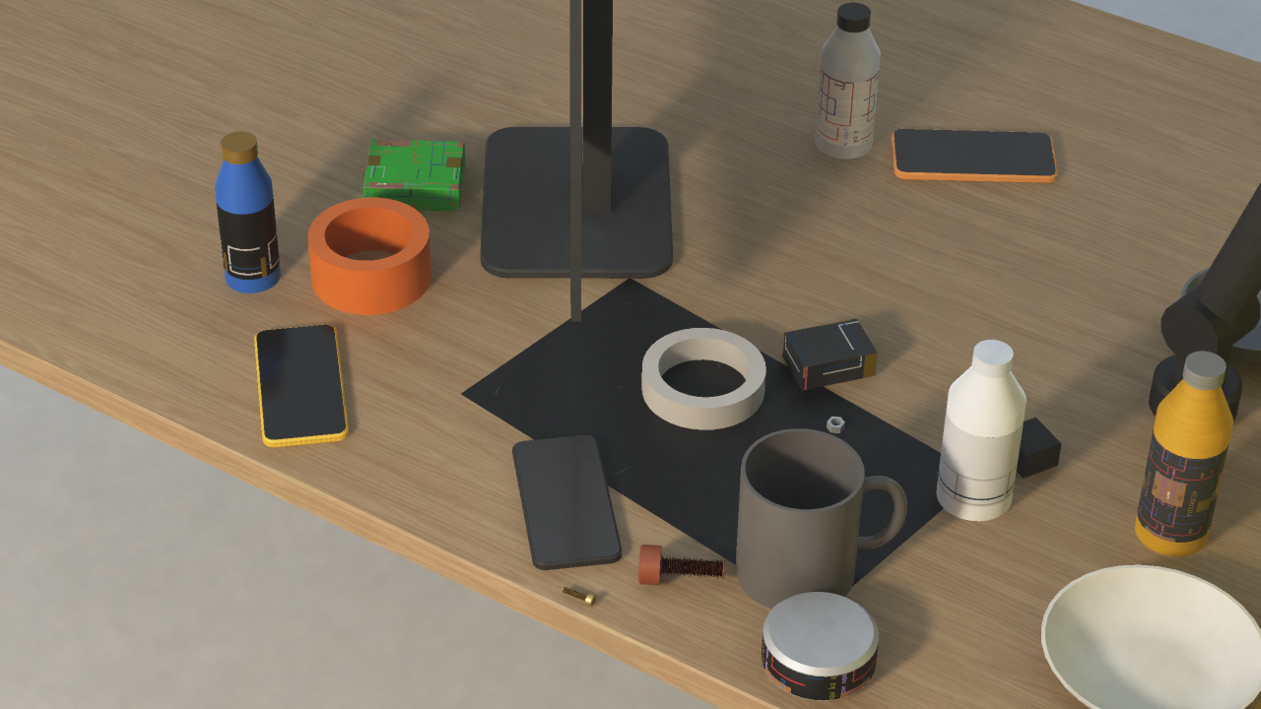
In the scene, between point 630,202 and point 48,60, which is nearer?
point 630,202

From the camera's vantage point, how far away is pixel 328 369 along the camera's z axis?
214.1 centimetres

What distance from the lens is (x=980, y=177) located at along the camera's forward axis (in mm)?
2366

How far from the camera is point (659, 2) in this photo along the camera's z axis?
102.27 inches

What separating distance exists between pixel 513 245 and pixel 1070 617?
24.79 inches

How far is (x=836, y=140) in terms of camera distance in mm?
2383

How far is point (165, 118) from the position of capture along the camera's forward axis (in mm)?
2430

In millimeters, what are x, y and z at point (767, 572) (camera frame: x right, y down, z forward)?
(103, 163, 1925)

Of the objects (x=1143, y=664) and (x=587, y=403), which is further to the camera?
(x=587, y=403)

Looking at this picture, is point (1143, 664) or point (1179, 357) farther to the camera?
point (1179, 357)

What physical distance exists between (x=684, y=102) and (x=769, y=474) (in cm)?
60.1

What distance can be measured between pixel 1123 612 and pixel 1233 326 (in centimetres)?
26.4

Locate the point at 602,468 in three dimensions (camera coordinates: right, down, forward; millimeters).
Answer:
(-22, 91, 2053)

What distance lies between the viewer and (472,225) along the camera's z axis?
7.574ft

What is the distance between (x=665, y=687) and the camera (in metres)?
2.87

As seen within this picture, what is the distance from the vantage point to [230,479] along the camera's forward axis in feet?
10.23

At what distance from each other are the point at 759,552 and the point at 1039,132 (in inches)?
26.69
